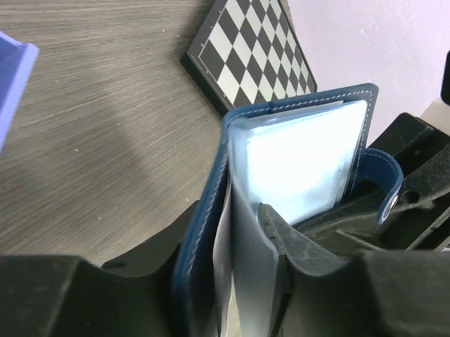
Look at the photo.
hand lateral shift for the card holder @ (193, 296) (m; use signs: + is right): -0.008
the card holder @ (193, 296) range from camera (m): 0.078
